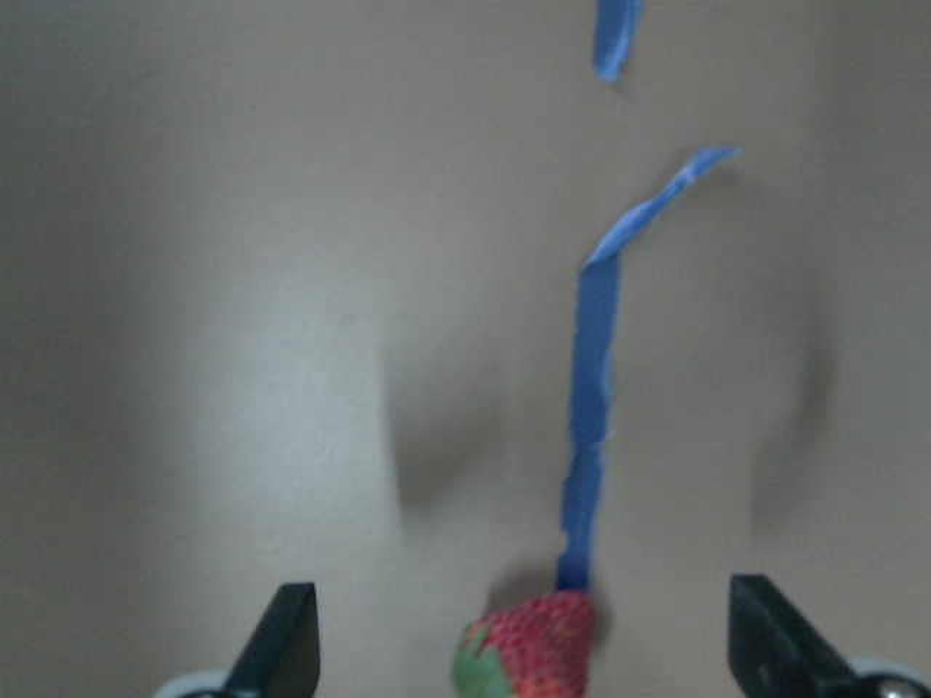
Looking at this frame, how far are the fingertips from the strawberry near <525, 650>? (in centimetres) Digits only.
1.4
